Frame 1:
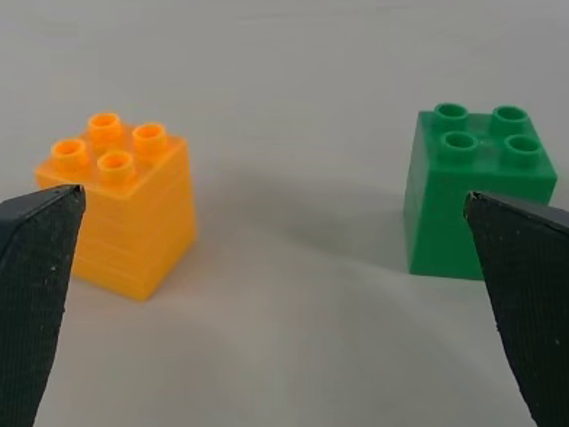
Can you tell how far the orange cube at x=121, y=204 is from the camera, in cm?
15.0
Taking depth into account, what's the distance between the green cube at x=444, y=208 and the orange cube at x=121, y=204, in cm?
8.9
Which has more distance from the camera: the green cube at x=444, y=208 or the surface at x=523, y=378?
green cube at x=444, y=208
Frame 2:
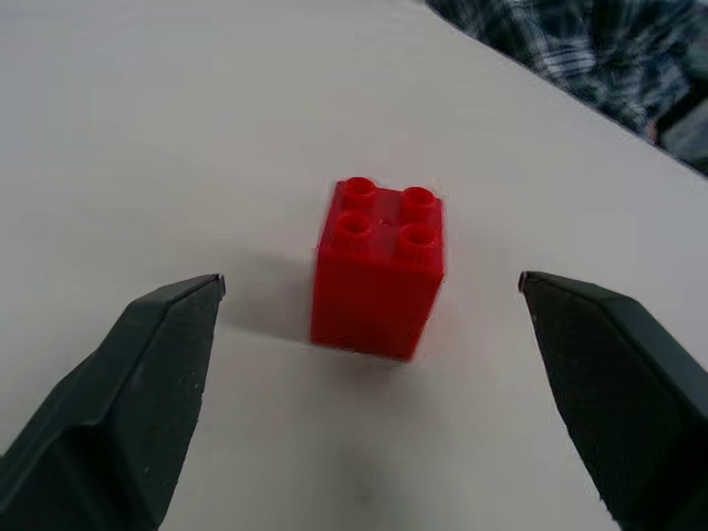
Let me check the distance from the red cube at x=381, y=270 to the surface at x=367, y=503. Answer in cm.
5.5
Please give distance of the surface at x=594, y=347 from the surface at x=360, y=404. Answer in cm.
6.5
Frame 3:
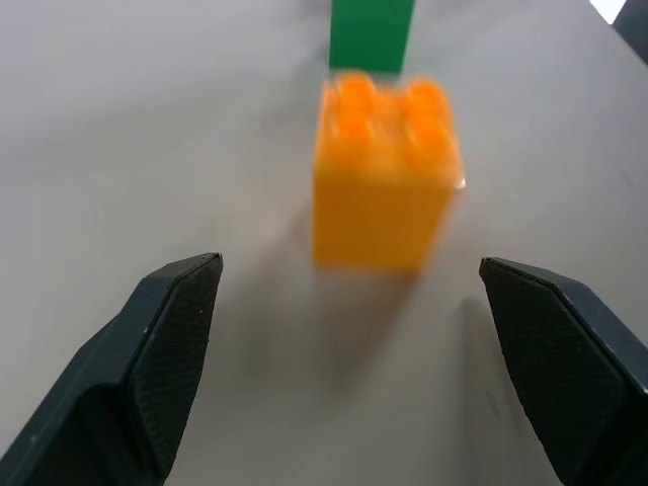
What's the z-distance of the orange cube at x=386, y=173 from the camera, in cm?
8.5
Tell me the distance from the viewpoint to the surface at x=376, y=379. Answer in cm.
9.3
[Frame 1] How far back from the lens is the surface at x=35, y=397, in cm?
7.7
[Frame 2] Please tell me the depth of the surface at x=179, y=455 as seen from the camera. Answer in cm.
7.4
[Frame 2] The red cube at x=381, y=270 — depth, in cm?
10.7
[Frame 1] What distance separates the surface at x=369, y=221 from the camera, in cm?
19.7
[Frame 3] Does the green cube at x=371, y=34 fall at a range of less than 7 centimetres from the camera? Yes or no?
No.
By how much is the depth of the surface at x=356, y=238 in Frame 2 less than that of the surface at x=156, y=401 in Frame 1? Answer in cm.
3.6
